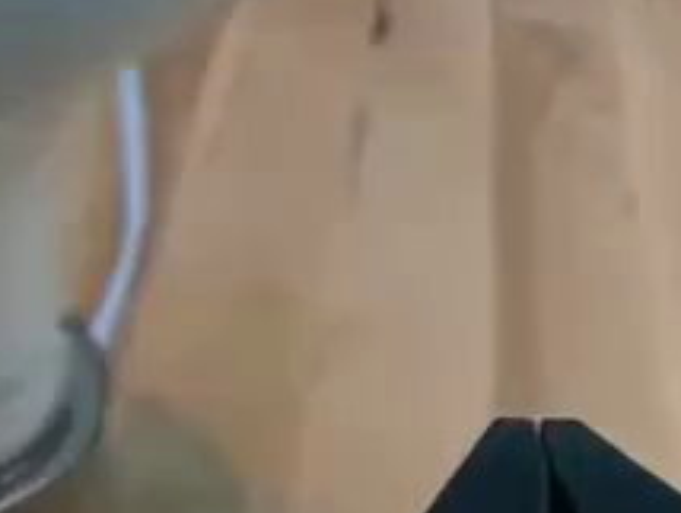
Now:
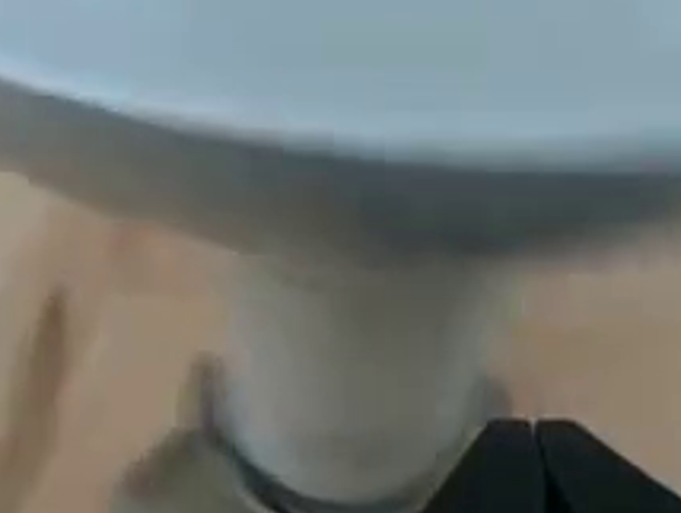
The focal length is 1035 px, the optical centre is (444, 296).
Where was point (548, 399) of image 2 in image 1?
[296, 382]
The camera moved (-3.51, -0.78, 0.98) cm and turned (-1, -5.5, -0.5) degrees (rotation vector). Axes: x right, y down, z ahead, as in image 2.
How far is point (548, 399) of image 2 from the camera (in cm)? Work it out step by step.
Same point in image 1: (296, 382)
Lens distortion: small
Without the rotation = (296, 382) rotated by (1, 5.5, 0.5) degrees = (396, 362)
Shift in x = 396 - 548 = -152 px
Pixels from centre = 396 - 444 = -48 px
Depth = (focal length * move right - pixels from centre * move ahead) / shift = (1035 * (-3.51) - (-48) * 0.98) / (-152) = (-3632.85 - (-47.04)) / (-152) = -3585.81 / (-152) = 23.6 cm
